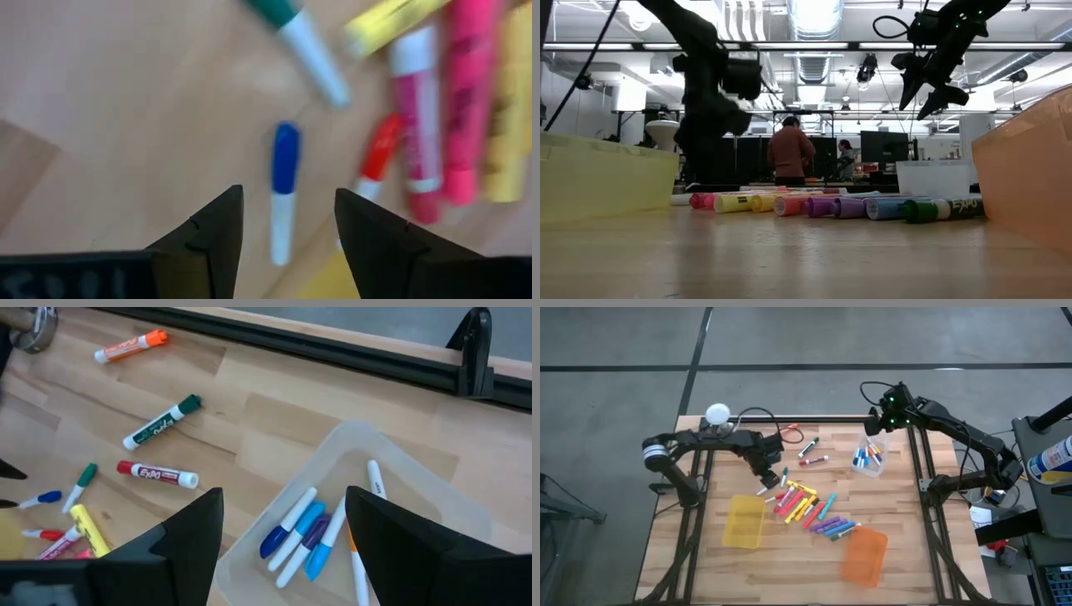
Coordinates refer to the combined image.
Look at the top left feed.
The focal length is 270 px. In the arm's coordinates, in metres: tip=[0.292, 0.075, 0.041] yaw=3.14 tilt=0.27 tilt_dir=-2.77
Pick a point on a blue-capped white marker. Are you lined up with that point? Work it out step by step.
Blue-capped white marker: at (282, 195)
Going straight down, the gripper lands at: (272, 173)
Offset right in the image ≈ 0.006 m
Offset up in the image ≈ -0.013 m
Image right, in the arm's axes = (cos(yaw), sin(yaw)) = (cos(3.14), sin(3.14)) = (-1.000, 0.002)
Image up, in the arm's axes = (-sin(yaw), cos(yaw)) = (-0.002, -1.000)
Move = offset right * image right + offset up * image up = 0.006 * (-1.000, 0.002) + (-0.013) * (-0.002, -1.000) = (-0.006, 0.013) m
Target = tip + move = (0.292, 0.075) + (-0.006, 0.013) = (0.286, 0.088) m
Distance to move = sqrt((-0.006)^2 + 0.013^2) = 0.014 m
Lined up (within 0.02 m)? 0.014 < 0.02, so yes
